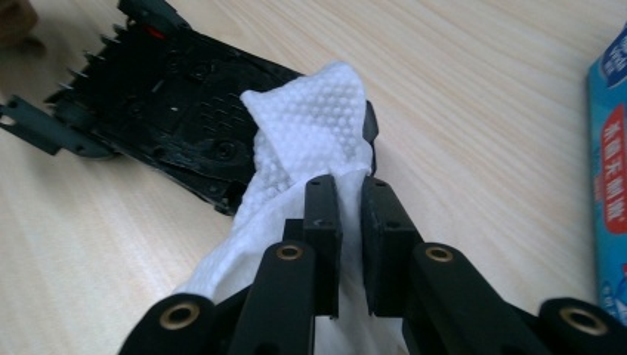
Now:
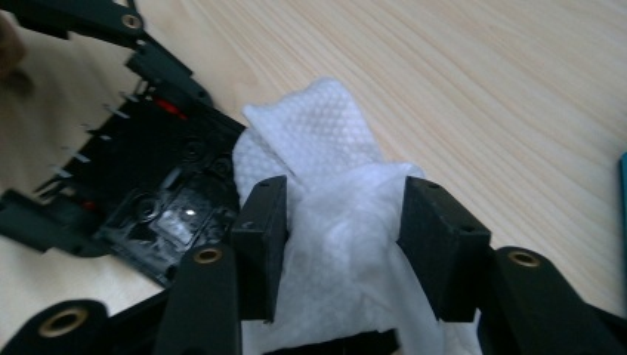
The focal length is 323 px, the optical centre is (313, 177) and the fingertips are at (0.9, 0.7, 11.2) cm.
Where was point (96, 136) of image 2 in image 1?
[95, 58]
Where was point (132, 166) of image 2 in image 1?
[124, 77]
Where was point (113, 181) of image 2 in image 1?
[108, 89]
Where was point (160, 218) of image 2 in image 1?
[148, 114]
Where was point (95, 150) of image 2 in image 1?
[94, 68]
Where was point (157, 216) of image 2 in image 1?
[145, 113]
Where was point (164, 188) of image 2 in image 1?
[151, 92]
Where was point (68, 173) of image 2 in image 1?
[72, 87]
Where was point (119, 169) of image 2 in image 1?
[113, 80]
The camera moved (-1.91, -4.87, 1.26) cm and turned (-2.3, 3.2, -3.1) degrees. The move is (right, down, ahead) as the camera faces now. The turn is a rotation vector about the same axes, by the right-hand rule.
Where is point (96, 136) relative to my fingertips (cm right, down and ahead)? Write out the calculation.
Match in image 1: (95, 58)
Lens distortion: small
Corrected for the turn = (95, 58) rotated by (2.3, -3.2, 3.1) degrees = (71, 25)
Parallax in y = 25 - 136 = -111 px
Pixels from centre = 25 - 177 = -152 px
Depth = (focal length * move down - pixels from centre * move ahead) / parallax = (323 * (-4.87) - (-152) * 1.26) / (-111) = (-1573.01 - (-191.52)) / (-111) = -1381.49 / (-111) = 12.4 cm
Right of the camera = (x - centre x) * depth / focal length = (96 - 313) * 12.4 / 323 = -8.3 cm
Down from the camera = (y - centre y) * depth / focal length = (136 - 177) * 12.4 / 323 = -1.6 cm
From the fingertips = (right, down, depth) - fingertips = (-8.3, -1.6, 12.4) - (0.9, 0.7, 11.2) = (-9.2, -2.3, 1.2) cm
Between the fingers? no
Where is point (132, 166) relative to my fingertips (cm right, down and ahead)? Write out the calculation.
Match in image 1: (124, 77)
Lens distortion: small
Corrected for the turn = (124, 77) rotated by (2.3, -3.2, 3.1) degrees = (102, 48)
Parallax in y = 48 - 166 = -118 px
Pixels from centre = 48 - 177 = -129 px
Depth = (focal length * move down - pixels from centre * move ahead) / parallax = (323 * (-4.87) - (-129) * 1.26) / (-118) = (-1573.01 - (-162.54)) / (-118) = -1410.47 / (-118) = 12.0 cm
Right of the camera = (x - centre x) * depth / focal length = (132 - 313) * 12.0 / 323 = -6.7 cm
Down from the camera = (y - centre y) * depth / focal length = (166 - 177) * 12.0 / 323 = -0.4 cm
From the fingertips = (right, down, depth) - fingertips = (-6.7, -0.4, 12.0) - (0.9, 0.7, 11.2) = (-7.6, -1.1, 0.8) cm
Between the fingers? no
